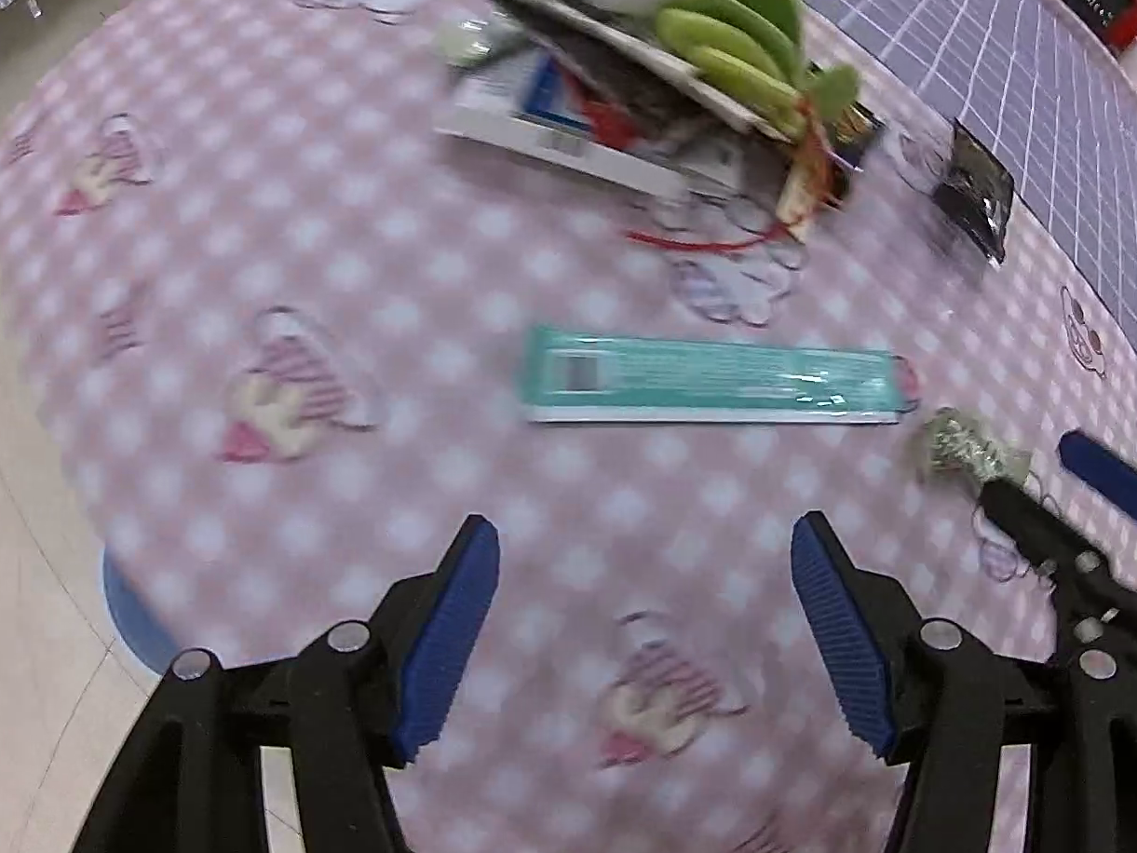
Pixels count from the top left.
In this image, is the teal packet narrower than 1 centimeter? (yes/no)
no
How far is the teal packet from me, looking through this camera? Reply in plain English.
The estimated depth of the teal packet from the camera is 19 centimeters.
